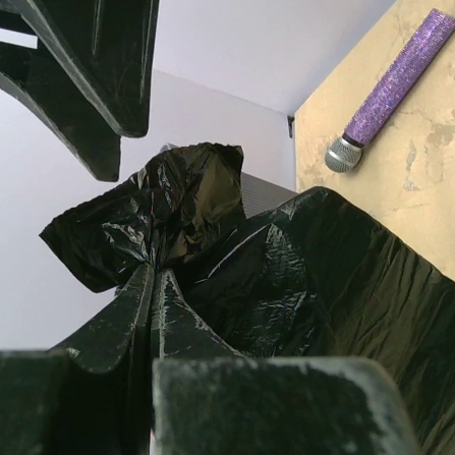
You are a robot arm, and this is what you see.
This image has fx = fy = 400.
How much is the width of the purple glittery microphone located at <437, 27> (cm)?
3.8
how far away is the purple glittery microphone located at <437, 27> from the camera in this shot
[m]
0.486
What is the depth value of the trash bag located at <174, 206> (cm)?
14.7
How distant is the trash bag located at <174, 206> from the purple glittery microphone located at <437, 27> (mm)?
520
